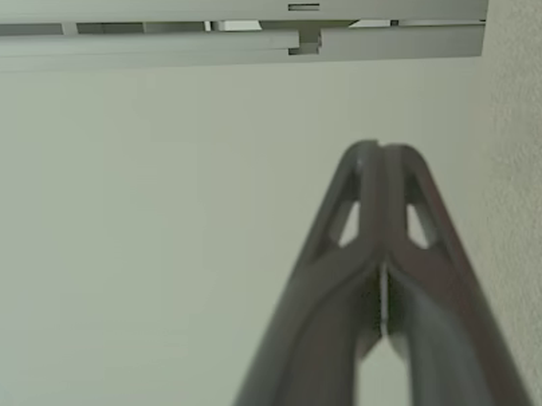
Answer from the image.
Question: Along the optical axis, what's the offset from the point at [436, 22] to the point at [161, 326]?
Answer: It's 25.9 cm farther away.

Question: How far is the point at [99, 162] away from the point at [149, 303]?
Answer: They're about 23.2 cm apart.

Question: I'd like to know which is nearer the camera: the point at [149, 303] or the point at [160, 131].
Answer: The point at [160, 131].

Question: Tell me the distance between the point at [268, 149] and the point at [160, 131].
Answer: It's about 12.9 cm.

